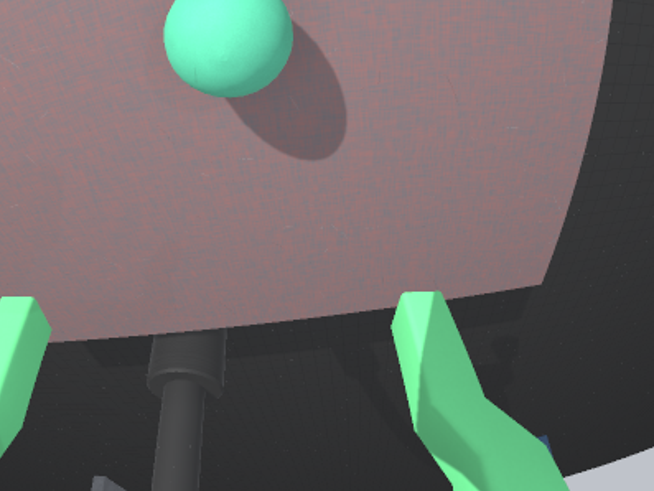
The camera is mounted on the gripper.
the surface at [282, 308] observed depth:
43.0cm
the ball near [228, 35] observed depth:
18.7cm
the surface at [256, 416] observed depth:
199.8cm
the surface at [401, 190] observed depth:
34.5cm
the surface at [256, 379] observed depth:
175.6cm
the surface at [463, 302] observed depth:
152.9cm
